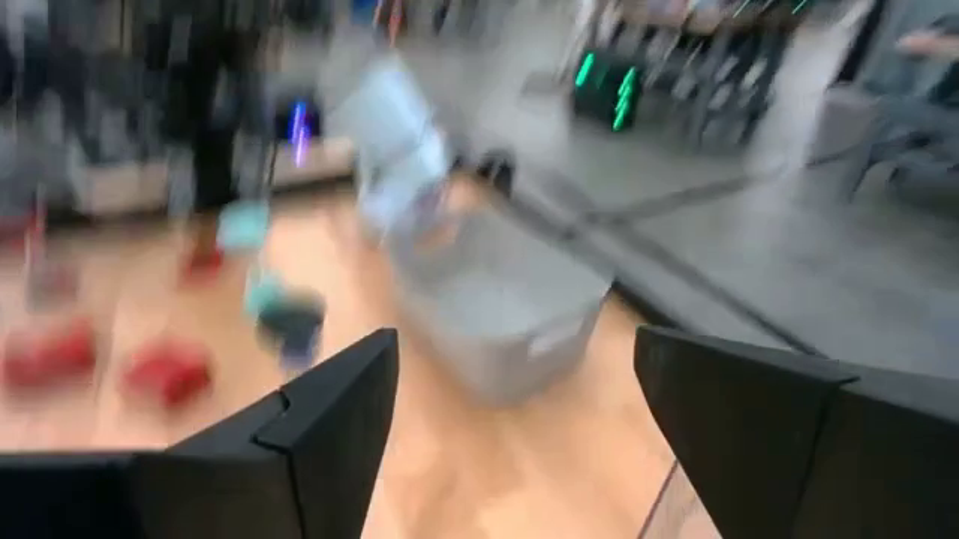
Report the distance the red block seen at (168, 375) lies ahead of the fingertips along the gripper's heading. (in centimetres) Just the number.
23.4
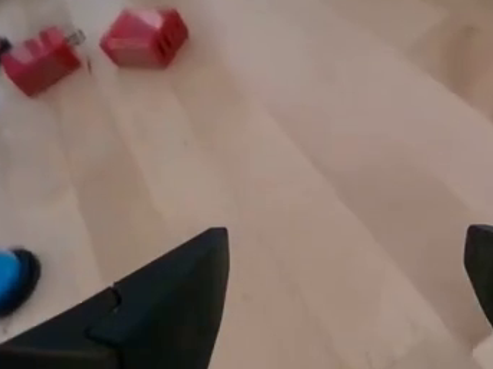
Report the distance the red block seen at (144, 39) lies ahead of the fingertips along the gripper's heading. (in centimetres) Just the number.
28.5
